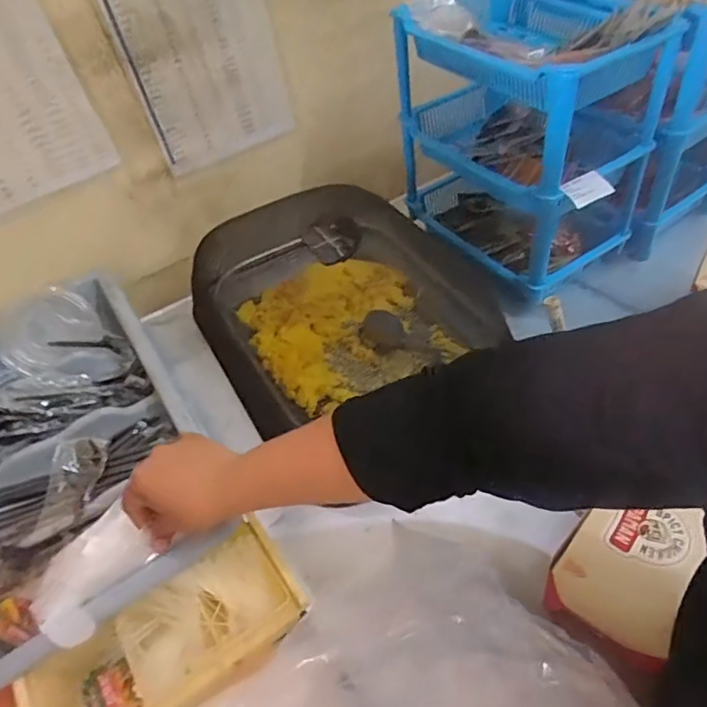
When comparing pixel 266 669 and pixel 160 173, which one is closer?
pixel 266 669

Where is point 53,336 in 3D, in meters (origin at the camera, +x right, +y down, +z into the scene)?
(-0.420, -0.024, 0.826)

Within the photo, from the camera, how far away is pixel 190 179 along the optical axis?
2.886 feet

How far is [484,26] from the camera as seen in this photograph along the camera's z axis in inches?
31.37

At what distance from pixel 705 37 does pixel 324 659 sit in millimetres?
817

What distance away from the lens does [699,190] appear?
848mm

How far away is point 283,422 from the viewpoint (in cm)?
69.0

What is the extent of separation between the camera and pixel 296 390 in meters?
0.691

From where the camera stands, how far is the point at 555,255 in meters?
0.832

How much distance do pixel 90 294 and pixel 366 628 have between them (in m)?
0.613

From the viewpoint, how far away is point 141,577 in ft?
1.694

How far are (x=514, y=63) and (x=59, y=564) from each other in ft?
2.243

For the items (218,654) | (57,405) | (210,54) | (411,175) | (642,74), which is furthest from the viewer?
(411,175)

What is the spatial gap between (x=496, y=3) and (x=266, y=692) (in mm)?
879

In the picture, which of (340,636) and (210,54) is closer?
(340,636)

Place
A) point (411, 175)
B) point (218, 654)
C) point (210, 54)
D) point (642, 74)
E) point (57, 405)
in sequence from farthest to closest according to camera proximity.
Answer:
point (411, 175), point (210, 54), point (57, 405), point (642, 74), point (218, 654)

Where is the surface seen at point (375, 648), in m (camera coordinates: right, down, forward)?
(0.020, 0.262, 0.491)

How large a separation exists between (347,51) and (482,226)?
0.350 metres

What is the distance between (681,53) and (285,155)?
58.6cm

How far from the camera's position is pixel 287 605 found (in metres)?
0.506

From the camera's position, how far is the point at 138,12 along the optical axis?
725 mm

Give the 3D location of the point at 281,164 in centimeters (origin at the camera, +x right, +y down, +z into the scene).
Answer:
(-11.5, -31.3, 94.4)

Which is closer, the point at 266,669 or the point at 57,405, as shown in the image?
the point at 266,669
